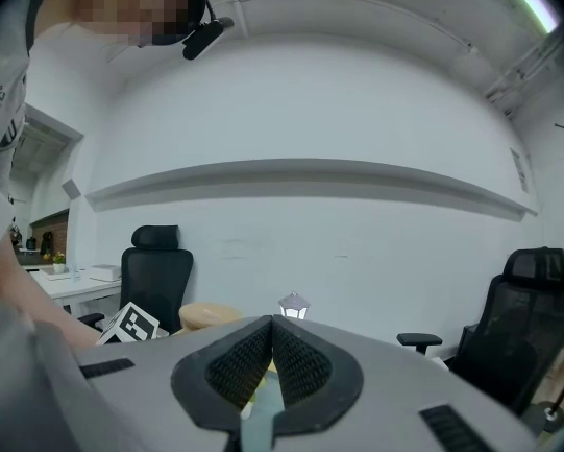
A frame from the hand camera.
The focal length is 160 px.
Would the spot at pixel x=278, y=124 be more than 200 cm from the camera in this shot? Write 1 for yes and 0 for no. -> 0
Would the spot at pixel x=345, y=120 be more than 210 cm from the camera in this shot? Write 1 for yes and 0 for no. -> 0
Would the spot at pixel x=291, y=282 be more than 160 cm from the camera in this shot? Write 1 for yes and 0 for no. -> 0
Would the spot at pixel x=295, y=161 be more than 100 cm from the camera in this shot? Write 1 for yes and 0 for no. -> 0
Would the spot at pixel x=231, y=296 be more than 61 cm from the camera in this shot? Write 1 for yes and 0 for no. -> 1
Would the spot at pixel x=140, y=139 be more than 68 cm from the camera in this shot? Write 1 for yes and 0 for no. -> 1
